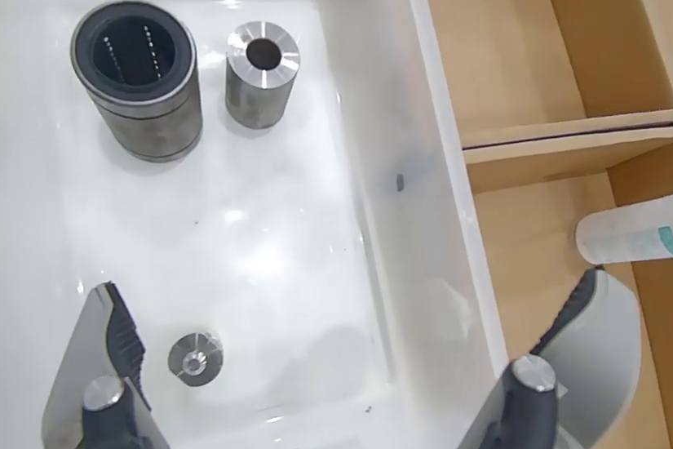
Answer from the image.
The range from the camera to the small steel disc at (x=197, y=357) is 22.2 cm.
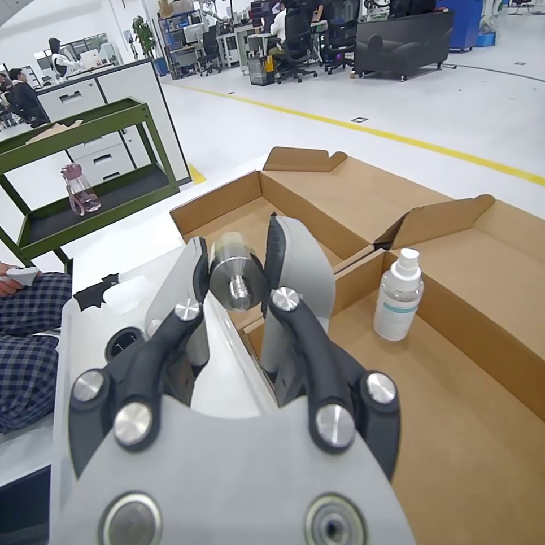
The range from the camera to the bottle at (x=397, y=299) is 26.3 cm.
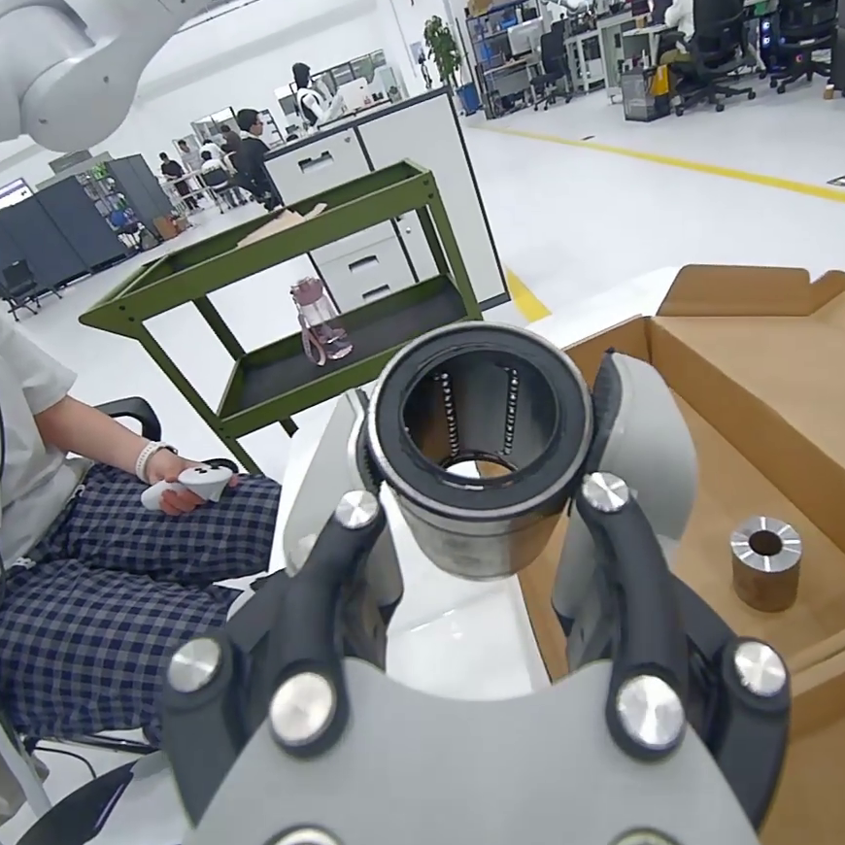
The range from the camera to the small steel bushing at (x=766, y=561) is 26.0 cm.
